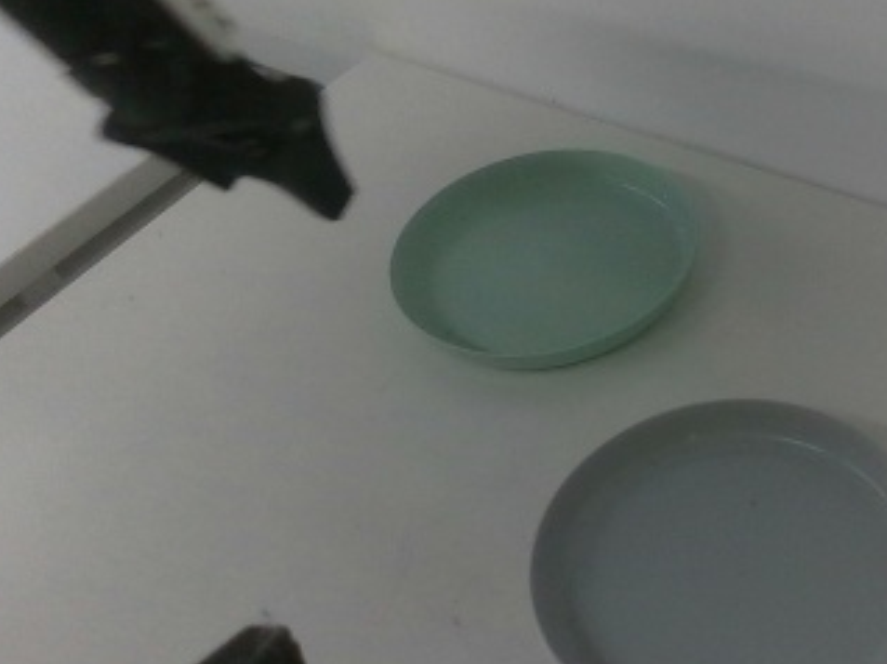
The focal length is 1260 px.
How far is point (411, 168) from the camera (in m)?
0.85
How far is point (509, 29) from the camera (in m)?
0.85
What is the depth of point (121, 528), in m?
0.66
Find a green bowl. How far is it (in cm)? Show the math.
Pixel: (545, 258)
Edges: (391, 259), (693, 259)
Apparent size = 693 - 391 = 302 px
True size ≈ 18.0 cm
Depth = focal length × true size / apparent size = 1260 × 18.0 / 302 = 75.1 cm
